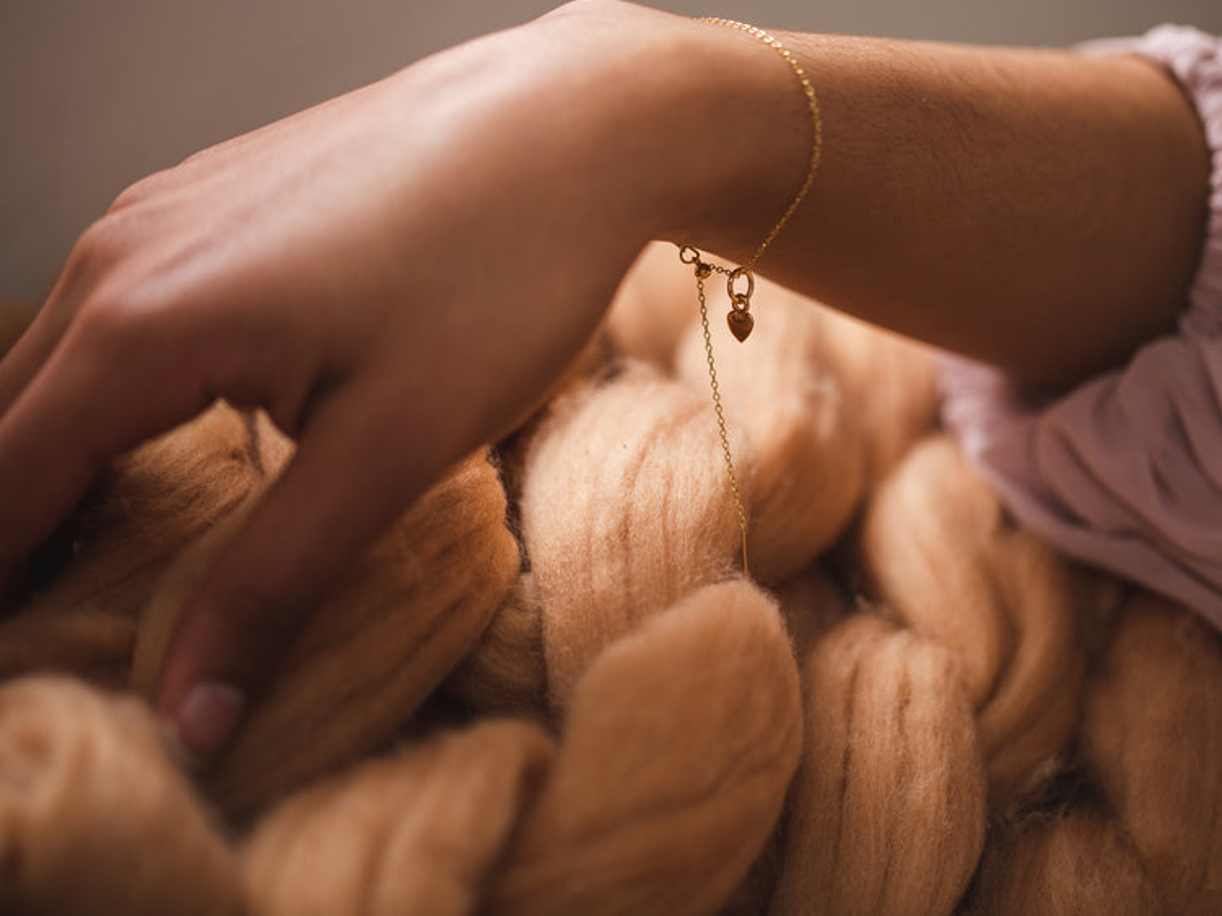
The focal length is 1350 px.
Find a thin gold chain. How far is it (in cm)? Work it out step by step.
Position in the image: (744, 272)
Edge pixels: (744, 575), (778, 43)
Size in the image = √((778 - 744)² + (575 - 43)²) = 533 px
Actual size ≈ 12.5 cm
Depth = focal length × actual size / size in the image = 1350 × 12.5 / 533 = 31.7 cm
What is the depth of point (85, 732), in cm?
22.8
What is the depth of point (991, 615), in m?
0.346
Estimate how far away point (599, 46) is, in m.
0.270
